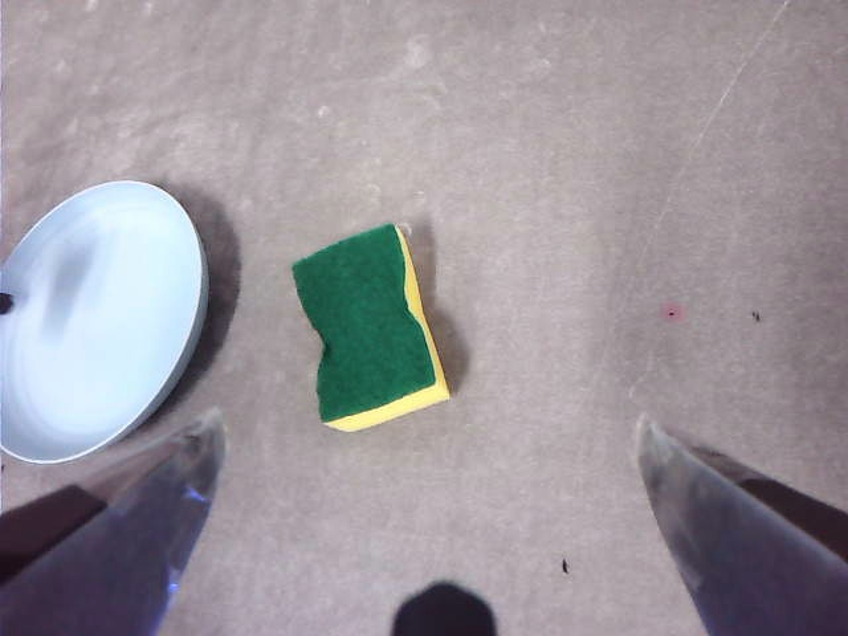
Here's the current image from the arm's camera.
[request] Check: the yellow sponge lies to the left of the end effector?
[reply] Yep.
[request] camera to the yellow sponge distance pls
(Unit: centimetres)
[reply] 31.8 cm.
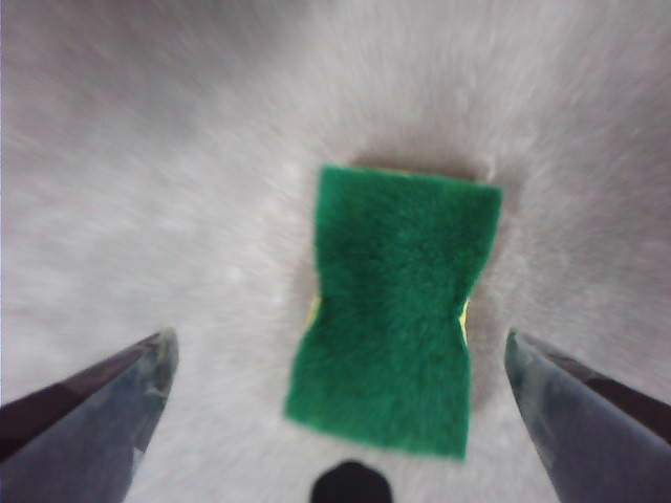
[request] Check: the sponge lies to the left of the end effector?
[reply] Nope.
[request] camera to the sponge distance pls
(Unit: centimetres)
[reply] 17.1 cm.
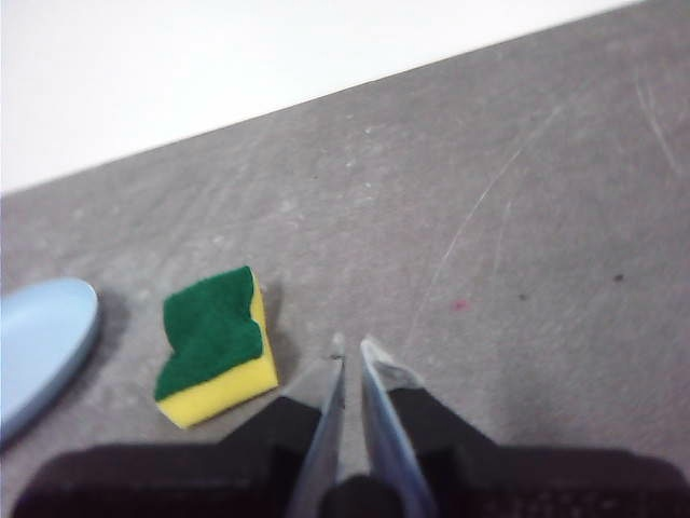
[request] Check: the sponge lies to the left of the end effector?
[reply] Yep.
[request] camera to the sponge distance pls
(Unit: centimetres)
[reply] 30.3 cm.
